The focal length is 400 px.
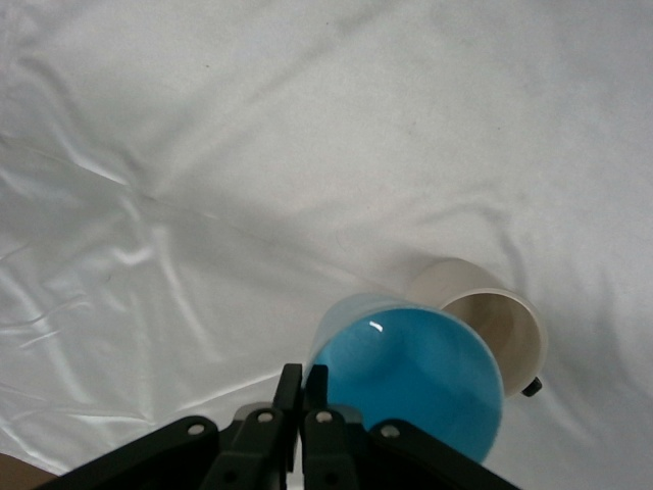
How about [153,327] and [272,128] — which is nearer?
[272,128]

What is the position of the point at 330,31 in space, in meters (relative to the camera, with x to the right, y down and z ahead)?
(0.000, -0.173, 0.311)

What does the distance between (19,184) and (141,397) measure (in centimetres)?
23.2

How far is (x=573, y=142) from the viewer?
32.5cm

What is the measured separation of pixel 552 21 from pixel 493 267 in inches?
7.92

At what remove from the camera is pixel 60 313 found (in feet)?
1.252

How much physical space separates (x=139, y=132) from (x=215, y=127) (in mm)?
67

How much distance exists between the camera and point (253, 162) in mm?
339

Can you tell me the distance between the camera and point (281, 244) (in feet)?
1.169

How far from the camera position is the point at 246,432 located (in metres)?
0.110

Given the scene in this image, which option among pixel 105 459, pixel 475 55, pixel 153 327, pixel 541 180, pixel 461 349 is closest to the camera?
pixel 105 459

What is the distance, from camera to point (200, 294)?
372 mm

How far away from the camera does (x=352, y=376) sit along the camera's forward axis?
22.5 cm

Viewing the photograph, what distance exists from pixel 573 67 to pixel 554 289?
0.613 ft

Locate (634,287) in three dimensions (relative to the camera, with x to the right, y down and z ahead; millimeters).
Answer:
(276, 34, 355)

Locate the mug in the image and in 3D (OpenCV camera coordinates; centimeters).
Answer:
[489,317], at (14.3, 6.2, 35.4)

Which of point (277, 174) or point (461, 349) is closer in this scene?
point (461, 349)

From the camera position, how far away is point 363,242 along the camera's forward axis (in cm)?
35.3
